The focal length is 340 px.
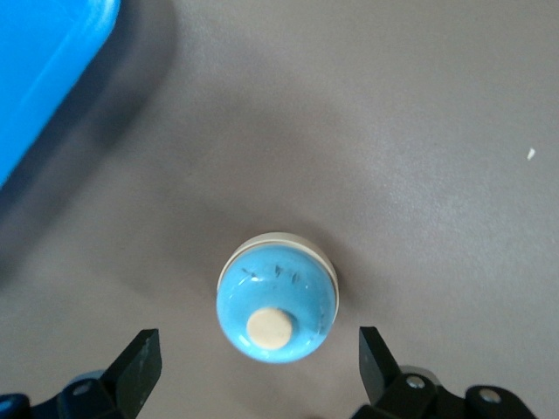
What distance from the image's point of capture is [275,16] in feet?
0.534

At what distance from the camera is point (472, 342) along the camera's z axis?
0.598ft

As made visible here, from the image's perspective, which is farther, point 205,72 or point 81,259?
point 81,259

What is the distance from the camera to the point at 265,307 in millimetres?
147

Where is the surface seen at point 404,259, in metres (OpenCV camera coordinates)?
(0.065, 0.026, 0.178)

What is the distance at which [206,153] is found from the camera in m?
0.178

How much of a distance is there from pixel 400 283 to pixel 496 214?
5.9 cm

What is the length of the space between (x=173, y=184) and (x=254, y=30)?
3.51 inches

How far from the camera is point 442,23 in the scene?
0.512 ft

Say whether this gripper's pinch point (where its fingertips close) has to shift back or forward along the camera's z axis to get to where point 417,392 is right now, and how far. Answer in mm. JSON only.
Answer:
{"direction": "back", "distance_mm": 65}

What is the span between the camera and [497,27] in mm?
154

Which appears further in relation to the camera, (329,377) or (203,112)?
(329,377)

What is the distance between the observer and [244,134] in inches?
6.87

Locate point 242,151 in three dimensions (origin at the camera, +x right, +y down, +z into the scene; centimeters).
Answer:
(-2.0, -3.1, 17.6)

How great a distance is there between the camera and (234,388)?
202mm

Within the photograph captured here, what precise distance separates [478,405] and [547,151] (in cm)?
13.1

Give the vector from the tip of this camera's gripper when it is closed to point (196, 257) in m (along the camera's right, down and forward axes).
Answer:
(-0.037, -0.034, 0.026)

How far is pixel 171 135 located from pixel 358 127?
97 millimetres

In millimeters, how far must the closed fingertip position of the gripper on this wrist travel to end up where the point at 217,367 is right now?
57

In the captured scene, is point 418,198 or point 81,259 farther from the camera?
point 81,259

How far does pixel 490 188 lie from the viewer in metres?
0.167

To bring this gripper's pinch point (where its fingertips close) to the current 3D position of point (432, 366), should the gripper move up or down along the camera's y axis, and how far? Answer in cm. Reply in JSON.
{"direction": "down", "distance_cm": 2.7}

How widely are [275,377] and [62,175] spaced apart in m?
0.168

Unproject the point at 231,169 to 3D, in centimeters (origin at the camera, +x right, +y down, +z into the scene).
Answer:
(-2.7, -2.2, 17.8)

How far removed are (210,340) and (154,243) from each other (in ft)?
0.214
